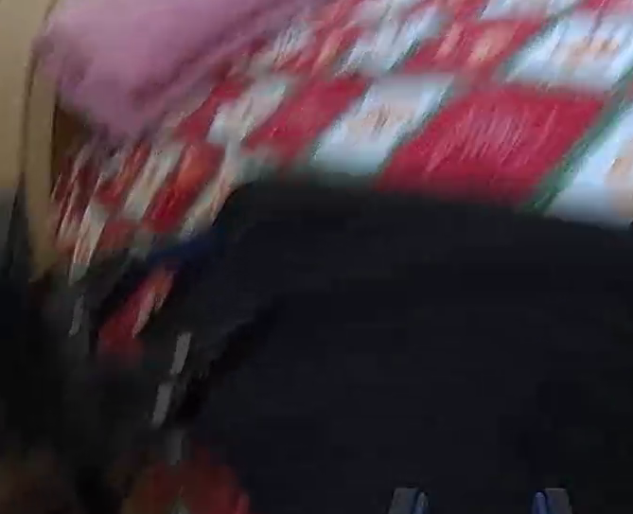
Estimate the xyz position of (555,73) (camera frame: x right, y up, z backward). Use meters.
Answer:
(0.123, 0.104, -0.287)

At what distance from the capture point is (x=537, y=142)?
0.823 feet

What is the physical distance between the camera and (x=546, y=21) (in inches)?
13.48

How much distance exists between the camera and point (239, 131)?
18.82 inches

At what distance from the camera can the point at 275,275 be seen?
27.6 cm

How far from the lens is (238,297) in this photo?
0.936 ft

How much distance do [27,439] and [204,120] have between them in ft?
1.230

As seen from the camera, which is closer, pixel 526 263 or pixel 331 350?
pixel 526 263

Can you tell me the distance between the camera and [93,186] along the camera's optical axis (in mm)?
720

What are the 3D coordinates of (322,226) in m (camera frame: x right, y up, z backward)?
(0.002, 0.014, -0.274)

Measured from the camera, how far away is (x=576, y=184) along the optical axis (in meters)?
0.219

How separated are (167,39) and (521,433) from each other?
632mm

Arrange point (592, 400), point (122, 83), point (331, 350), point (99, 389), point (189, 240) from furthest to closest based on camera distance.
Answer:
point (122, 83)
point (189, 240)
point (99, 389)
point (331, 350)
point (592, 400)

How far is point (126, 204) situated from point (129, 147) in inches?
6.33

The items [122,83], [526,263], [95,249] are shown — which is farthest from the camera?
[122,83]

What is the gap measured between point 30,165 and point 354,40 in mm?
744

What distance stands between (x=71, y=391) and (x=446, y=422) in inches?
6.95

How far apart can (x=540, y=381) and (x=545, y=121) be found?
0.148 meters

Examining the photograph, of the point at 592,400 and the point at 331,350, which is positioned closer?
the point at 592,400

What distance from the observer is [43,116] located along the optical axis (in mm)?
969

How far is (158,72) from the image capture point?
2.172ft

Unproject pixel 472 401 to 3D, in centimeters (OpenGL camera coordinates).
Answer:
(4.8, -4.5, -17.3)
